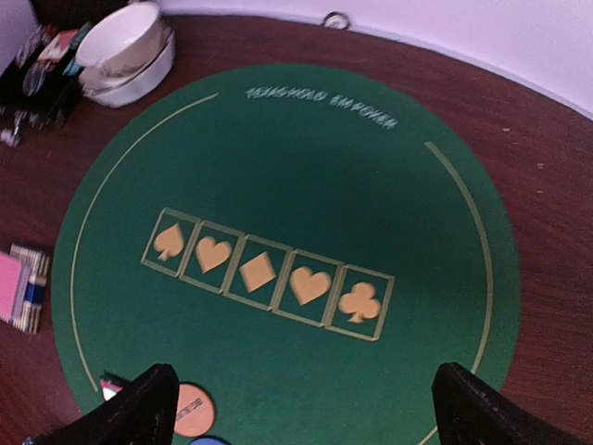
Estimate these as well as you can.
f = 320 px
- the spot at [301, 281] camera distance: 261 mm
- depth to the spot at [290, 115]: 317 mm
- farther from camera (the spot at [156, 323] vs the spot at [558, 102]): the spot at [558, 102]
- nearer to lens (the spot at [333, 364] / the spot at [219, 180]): the spot at [333, 364]
